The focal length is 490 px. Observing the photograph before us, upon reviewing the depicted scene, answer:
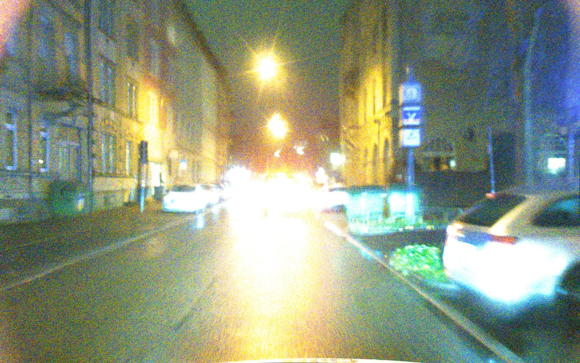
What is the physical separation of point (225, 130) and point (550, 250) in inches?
2943

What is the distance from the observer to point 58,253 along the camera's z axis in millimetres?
10708

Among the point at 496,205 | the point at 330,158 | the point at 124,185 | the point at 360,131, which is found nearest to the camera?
the point at 496,205

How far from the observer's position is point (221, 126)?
72.1 m

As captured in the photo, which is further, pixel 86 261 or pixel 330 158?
pixel 330 158

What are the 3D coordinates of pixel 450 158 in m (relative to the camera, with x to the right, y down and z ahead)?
(8.47, -1.07, 26.53)

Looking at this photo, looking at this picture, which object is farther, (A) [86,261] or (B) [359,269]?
(A) [86,261]

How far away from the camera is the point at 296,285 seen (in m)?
7.51

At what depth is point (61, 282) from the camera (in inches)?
310

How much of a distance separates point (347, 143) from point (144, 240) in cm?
2710

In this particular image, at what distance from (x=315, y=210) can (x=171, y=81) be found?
63.5 feet

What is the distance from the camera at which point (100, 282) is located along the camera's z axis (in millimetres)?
7700

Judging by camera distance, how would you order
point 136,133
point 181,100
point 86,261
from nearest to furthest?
point 86,261
point 136,133
point 181,100

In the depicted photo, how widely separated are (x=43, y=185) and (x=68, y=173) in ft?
9.28

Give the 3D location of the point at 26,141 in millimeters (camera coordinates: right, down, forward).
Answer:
(-9476, -1260, 17251)

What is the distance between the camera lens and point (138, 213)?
23.5m

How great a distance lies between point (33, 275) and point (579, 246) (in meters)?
8.04

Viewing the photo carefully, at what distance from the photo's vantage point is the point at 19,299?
6.85 meters

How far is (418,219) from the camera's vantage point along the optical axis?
17.2m

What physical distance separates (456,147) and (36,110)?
1998cm

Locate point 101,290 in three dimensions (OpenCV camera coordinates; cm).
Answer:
(-282, 155, 712)

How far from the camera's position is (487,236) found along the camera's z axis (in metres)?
5.51

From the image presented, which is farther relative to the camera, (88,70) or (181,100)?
(181,100)
